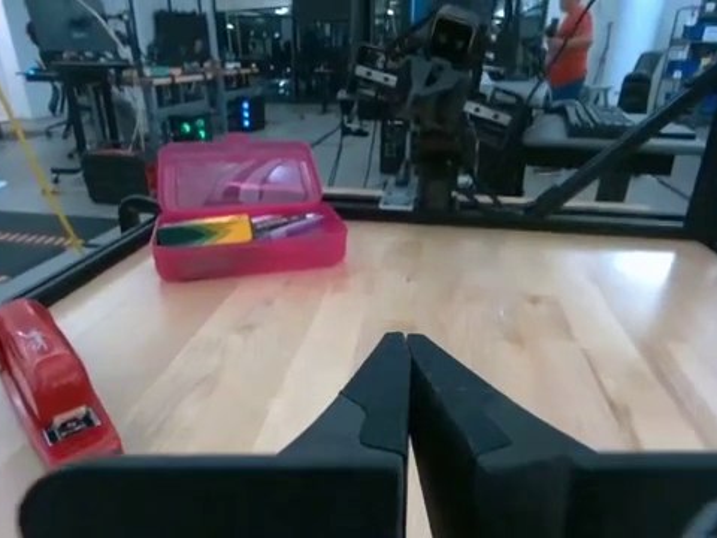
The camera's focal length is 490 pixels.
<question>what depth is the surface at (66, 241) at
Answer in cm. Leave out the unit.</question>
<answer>288.2</answer>
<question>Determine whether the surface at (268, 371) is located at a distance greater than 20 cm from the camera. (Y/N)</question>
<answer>Y</answer>
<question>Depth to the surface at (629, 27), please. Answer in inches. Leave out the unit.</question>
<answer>150.5</answer>
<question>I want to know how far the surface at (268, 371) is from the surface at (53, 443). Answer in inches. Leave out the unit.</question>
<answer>5.6</answer>
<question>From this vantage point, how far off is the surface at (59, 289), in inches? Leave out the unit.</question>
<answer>18.6</answer>
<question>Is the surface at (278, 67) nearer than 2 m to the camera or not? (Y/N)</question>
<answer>N</answer>
